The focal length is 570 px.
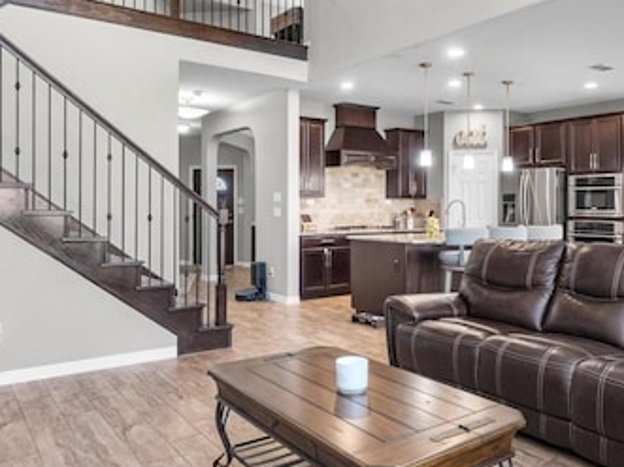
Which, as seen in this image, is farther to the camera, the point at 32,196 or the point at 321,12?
the point at 321,12

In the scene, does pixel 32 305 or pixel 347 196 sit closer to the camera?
pixel 32 305

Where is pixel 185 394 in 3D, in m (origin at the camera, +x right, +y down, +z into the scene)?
(-0.82, 1.05, 3.87)

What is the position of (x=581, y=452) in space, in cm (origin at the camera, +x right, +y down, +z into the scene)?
(127, 103, 268)

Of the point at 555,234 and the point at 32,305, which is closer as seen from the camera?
the point at 32,305

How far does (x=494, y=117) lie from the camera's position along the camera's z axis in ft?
29.2

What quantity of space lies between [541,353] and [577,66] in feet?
14.1

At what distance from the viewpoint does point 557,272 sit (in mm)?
3550

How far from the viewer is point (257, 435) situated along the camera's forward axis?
3136 mm

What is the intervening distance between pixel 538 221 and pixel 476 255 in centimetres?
474

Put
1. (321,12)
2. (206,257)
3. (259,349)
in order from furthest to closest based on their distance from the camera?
(206,257)
(321,12)
(259,349)

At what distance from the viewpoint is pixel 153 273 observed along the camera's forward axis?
17.4ft

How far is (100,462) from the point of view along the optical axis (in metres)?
2.91

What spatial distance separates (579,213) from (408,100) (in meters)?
2.92

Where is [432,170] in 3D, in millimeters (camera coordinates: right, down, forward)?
(2018, -1060, 9292)

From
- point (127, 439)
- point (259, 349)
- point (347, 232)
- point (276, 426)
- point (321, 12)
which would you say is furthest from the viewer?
point (347, 232)

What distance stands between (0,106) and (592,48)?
524 centimetres

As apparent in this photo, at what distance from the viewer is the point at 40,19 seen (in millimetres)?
4798

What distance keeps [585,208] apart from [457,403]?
6.60 metres

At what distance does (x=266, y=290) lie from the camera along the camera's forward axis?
7.73m

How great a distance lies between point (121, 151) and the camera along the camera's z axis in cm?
527

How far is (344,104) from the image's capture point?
27.6ft

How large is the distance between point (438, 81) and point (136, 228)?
387cm
